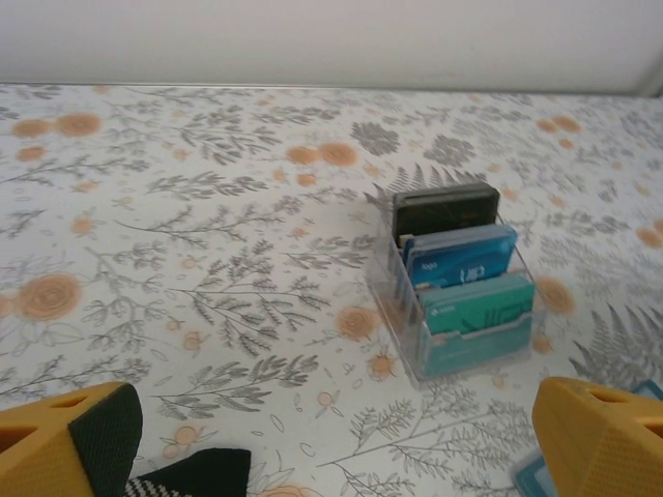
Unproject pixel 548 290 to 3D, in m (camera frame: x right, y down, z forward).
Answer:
(0.203, 0.038, 0.371)

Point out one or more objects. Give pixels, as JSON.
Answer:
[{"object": "clear rack", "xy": [399, 312]}]

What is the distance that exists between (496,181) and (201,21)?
396 millimetres

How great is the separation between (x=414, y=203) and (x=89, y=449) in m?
0.254

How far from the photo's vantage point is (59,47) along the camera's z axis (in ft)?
1.538

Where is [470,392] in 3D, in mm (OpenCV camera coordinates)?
(105, 105, 296)

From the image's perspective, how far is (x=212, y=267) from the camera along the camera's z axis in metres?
0.327

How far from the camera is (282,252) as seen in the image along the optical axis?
34.8 centimetres

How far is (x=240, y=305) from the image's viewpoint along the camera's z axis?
0.309 m

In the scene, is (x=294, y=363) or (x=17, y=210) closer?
(x=294, y=363)

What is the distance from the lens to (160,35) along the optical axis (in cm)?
48.5

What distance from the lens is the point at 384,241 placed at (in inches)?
12.08

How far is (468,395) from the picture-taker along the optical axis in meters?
0.294

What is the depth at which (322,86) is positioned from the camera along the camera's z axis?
1.754 ft

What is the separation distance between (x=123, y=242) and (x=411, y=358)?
9.52 inches

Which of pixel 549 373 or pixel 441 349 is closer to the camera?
pixel 441 349

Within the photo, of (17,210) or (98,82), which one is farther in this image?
(98,82)

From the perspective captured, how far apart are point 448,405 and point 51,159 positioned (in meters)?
0.398
